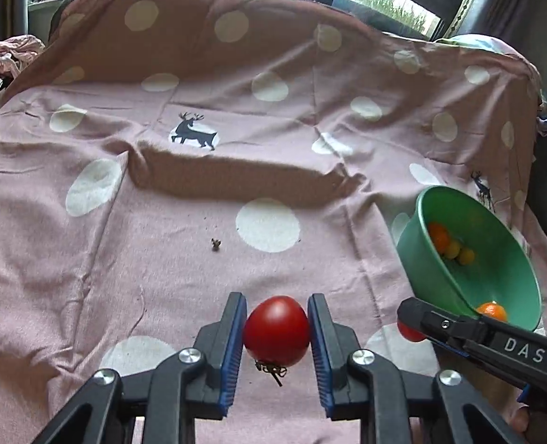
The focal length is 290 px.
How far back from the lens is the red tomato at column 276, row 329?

3.9 in

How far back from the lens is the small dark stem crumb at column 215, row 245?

10.2 in

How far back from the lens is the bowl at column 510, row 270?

11.1 in

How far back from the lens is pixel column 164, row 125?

14.3 in

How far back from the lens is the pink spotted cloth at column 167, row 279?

8.9 in

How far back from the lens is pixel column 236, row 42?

18.7 in

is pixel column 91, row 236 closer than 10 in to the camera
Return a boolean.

True

